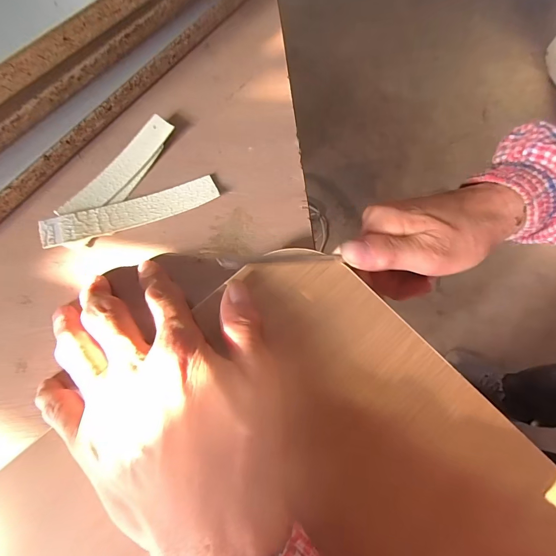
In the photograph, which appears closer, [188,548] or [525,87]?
[188,548]

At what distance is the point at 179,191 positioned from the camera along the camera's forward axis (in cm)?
26.0

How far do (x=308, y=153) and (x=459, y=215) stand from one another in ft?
3.596

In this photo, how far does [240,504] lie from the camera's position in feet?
0.476

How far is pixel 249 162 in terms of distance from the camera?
0.270 metres

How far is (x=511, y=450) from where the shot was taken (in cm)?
18.7

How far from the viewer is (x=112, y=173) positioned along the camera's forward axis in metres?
0.264

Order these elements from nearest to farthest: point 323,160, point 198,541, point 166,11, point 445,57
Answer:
point 198,541
point 166,11
point 323,160
point 445,57

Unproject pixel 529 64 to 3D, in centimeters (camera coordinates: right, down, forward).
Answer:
(100.8, -85.7, 134.2)

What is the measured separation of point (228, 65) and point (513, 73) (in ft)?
5.094

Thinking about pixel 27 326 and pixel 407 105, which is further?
pixel 407 105

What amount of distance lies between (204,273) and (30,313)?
0.123 m

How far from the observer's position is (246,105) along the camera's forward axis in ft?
0.941

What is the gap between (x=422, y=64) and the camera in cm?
135.0

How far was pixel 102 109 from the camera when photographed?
0.271 meters

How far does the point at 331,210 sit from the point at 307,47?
759 millimetres

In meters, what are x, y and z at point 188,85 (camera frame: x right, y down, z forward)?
(-0.080, -0.171, 0.297)

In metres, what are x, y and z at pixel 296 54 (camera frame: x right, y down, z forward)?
(0.079, -0.936, 1.399)

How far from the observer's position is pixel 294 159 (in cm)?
26.9

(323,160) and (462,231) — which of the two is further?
(323,160)

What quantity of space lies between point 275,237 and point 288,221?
0.053 ft

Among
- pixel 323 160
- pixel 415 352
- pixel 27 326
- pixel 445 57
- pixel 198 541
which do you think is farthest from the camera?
pixel 445 57

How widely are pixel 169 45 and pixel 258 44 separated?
8.0cm
